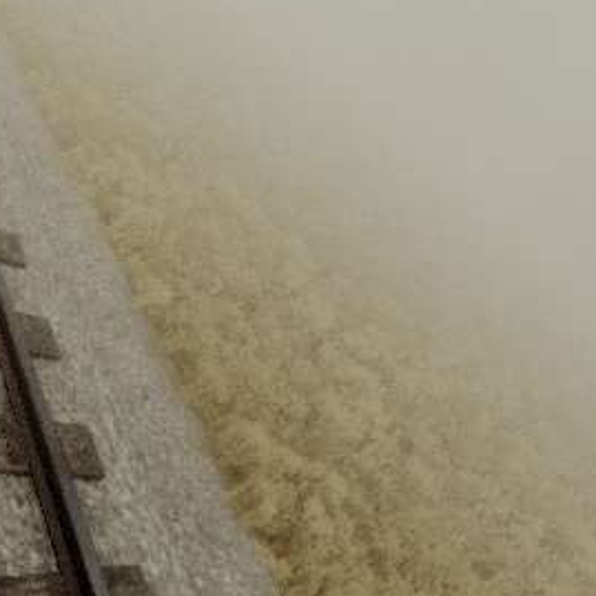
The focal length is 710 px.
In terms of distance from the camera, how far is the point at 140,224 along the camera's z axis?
884 centimetres

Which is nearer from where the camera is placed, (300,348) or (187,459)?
(187,459)

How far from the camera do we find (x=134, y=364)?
6.14 meters

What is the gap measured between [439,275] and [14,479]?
53.3 ft

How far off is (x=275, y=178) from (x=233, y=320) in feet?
22.1

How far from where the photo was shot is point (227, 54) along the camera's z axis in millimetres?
24786

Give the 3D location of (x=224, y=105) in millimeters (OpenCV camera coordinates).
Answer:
(-1885, -4817, 17561)

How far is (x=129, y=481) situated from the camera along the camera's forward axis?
4.77 meters

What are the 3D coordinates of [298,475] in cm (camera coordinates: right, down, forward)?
(-3, 178, 720)

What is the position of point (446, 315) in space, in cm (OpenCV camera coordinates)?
(324, 39, 1639)

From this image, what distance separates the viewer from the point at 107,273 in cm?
708

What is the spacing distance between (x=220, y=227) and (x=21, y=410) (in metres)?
6.80

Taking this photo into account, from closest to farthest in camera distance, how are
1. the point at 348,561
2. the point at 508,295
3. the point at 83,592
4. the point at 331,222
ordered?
1. the point at 83,592
2. the point at 348,561
3. the point at 331,222
4. the point at 508,295

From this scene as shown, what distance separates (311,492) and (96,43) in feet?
35.4

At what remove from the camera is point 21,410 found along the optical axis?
441 centimetres

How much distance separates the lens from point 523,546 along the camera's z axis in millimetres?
9480

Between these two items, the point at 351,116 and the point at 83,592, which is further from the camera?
the point at 351,116

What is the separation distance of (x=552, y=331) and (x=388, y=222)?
28.0 feet

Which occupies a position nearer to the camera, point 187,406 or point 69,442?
point 69,442

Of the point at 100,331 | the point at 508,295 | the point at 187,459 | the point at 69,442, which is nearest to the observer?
the point at 69,442

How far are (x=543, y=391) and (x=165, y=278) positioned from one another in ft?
37.7
